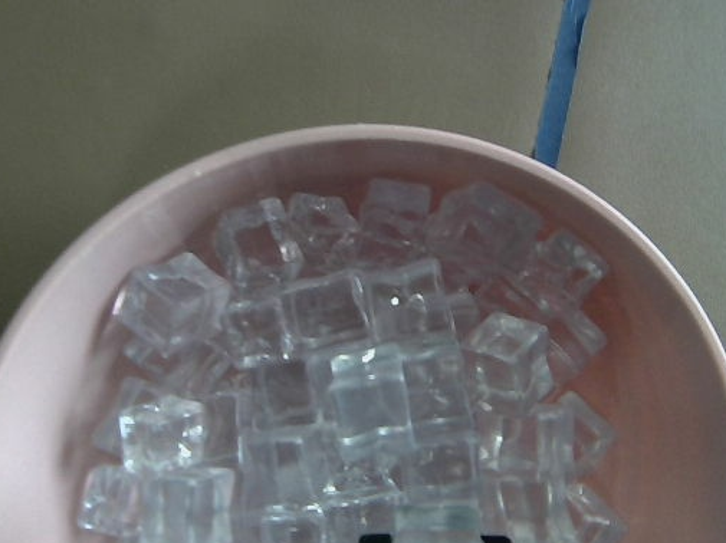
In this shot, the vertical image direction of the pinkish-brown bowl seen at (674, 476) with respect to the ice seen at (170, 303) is down.
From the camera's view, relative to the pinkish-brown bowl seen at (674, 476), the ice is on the left.
